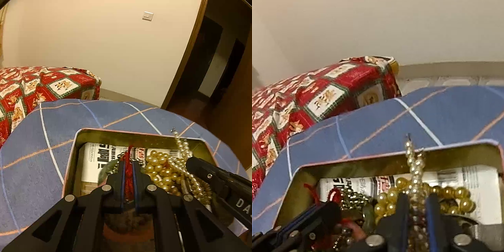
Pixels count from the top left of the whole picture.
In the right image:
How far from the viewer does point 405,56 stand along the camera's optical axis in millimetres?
1418

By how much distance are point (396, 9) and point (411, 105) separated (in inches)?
45.58

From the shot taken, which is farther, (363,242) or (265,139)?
(265,139)

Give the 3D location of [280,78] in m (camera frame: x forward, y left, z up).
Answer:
(2.171, 1.122, 0.550)

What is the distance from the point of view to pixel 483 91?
219 mm

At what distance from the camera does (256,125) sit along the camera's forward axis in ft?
1.807

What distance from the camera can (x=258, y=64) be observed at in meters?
1.943

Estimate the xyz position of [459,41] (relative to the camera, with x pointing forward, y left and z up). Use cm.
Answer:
(113.4, -47.2, 53.2)

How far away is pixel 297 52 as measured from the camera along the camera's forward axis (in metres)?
1.906

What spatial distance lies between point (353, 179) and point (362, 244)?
13.8cm

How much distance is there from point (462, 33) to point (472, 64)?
220mm

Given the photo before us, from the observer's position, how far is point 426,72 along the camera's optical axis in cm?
143.2

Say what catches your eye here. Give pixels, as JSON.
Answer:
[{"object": "pearl necklace", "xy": [415, 167]}]

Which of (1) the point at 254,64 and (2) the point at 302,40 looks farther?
(1) the point at 254,64

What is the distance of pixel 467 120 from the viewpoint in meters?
0.202

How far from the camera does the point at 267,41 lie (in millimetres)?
1935

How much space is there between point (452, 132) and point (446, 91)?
69 millimetres

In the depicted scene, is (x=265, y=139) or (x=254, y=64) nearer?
(x=265, y=139)
